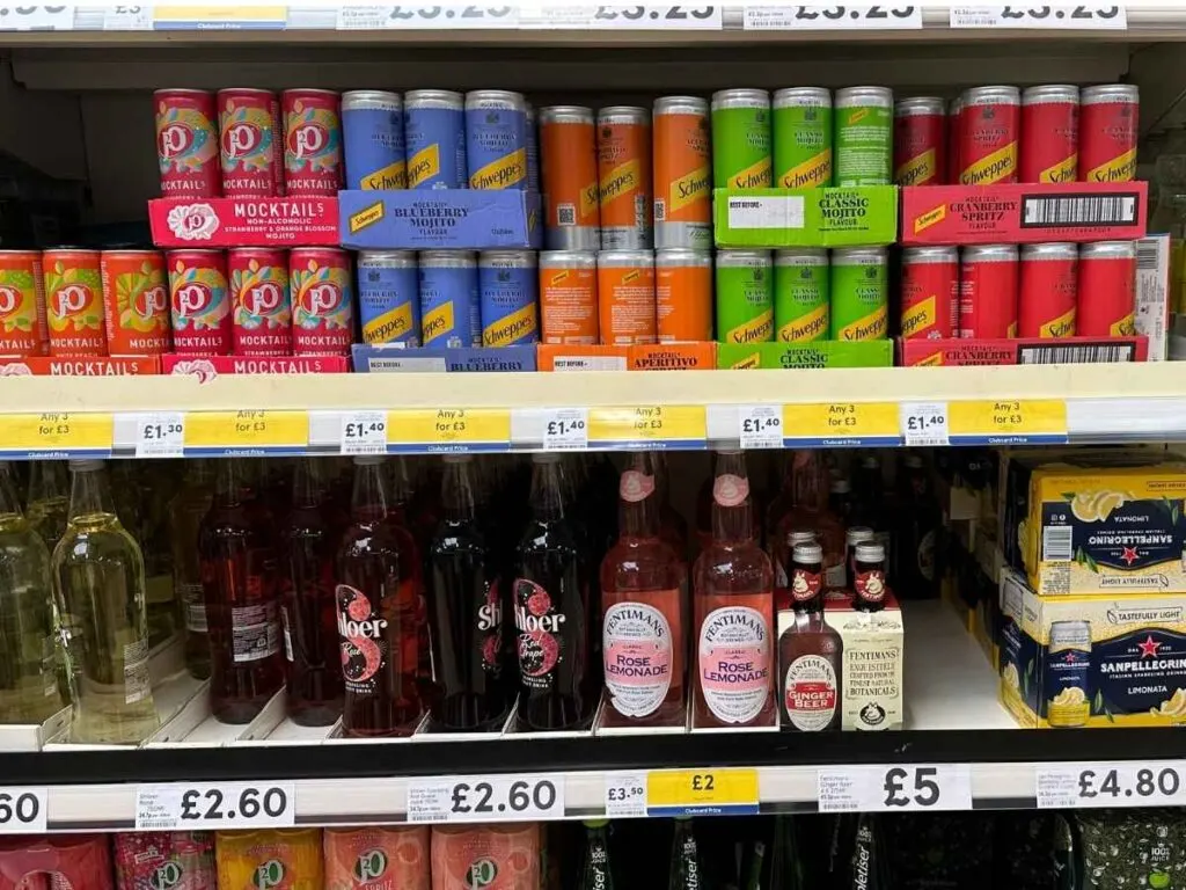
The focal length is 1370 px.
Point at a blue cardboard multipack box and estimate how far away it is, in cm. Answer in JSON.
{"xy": [440, 219], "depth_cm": 123.9}
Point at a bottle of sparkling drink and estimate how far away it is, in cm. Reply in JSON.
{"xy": [103, 614], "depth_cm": 127.3}
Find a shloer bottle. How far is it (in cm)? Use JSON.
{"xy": [550, 610], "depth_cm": 126.5}
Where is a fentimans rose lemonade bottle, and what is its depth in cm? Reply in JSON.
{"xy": [734, 610], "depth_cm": 123.8}
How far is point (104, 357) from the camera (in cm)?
125.7
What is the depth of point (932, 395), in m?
1.190
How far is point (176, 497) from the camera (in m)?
1.470
